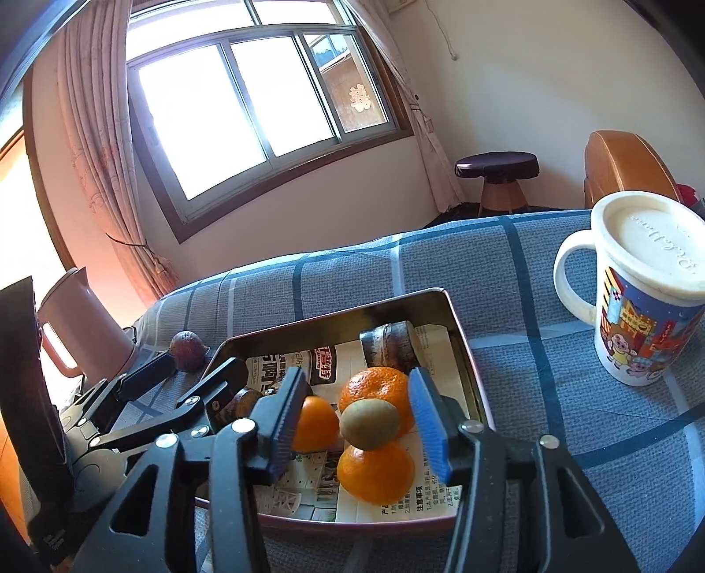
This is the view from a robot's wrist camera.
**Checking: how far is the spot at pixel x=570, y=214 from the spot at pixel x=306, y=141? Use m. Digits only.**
1.601

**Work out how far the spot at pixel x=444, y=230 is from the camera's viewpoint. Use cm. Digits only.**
22.4

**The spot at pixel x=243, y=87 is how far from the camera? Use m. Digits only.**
1.010

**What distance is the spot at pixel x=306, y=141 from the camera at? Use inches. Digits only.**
55.4

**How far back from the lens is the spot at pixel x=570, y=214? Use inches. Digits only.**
7.0

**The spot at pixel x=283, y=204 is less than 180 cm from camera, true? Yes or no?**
Yes

